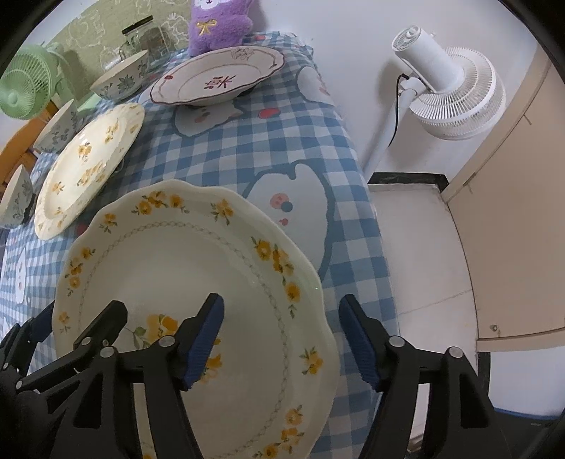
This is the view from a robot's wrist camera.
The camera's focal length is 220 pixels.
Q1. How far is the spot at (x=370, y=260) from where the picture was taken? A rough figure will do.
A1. 139 millimeters

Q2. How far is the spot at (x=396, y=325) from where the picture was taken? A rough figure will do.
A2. 122 millimeters

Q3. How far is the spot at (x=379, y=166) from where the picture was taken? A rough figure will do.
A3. 882 millimeters

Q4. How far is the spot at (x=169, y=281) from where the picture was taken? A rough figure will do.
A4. 130 millimeters

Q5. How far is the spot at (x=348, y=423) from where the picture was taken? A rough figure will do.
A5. 100 millimeters

